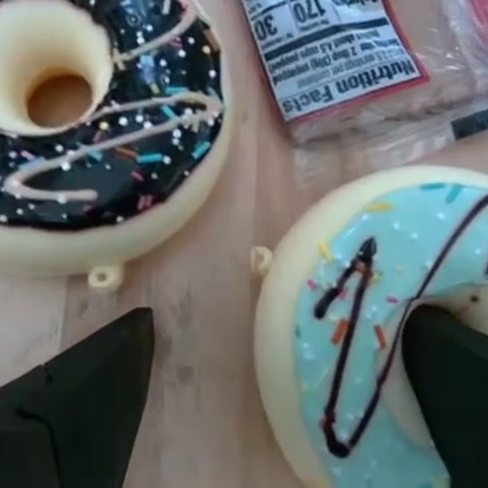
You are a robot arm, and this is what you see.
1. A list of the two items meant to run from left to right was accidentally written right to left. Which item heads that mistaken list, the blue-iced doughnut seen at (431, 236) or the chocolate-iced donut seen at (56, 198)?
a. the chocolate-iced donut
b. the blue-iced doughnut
b
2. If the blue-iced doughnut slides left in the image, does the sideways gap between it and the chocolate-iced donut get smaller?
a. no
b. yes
b
